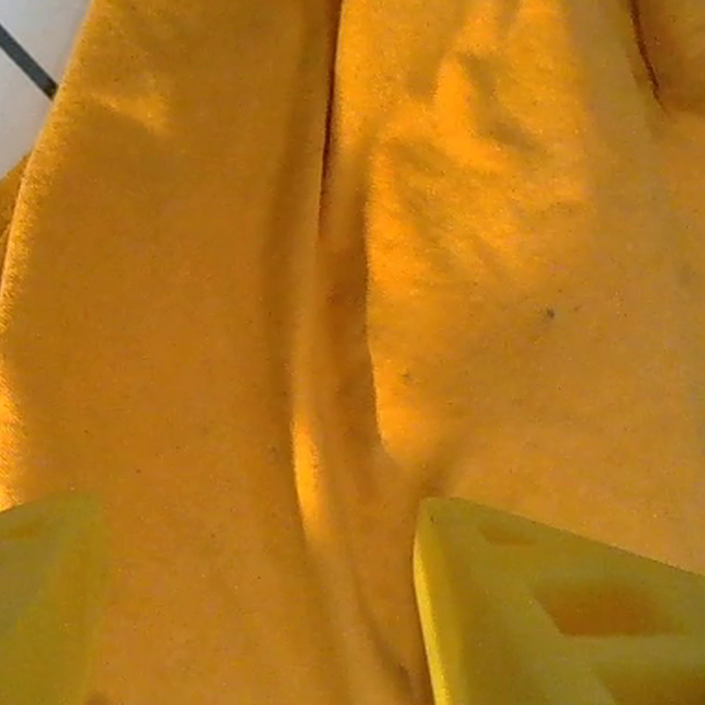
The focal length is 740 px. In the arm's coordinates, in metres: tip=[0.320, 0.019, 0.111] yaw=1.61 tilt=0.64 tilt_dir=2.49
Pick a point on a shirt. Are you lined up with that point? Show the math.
Shirt: at (438, 186)
Spot straight below the gripper: (99, 415)
Error right in the picture: about 0.089 m
Error up in the picture: about 0.058 m
Picture right, in the arm's axes = (cos(yaw), sin(yaw)) = (cos(1.61), sin(1.61)) = (-0.039, 0.999)
Picture up, in the arm's axes = (-sin(yaw), cos(yaw)) = (-0.999, -0.039)
Move = error right * picture right + error up * picture up = 0.089 * (-0.039, 0.999) + 0.058 * (-0.999, -0.039) = (-0.061, 0.087) m
New position = tip + move = (0.320, 0.019) + (-0.061, 0.087) = (0.259, 0.106) m
Length of the move = sqrt((-0.061)^2 + 0.087^2) = 0.106 m
Lined up (within 0.02 m)? 0.106 >= 0.02, so no
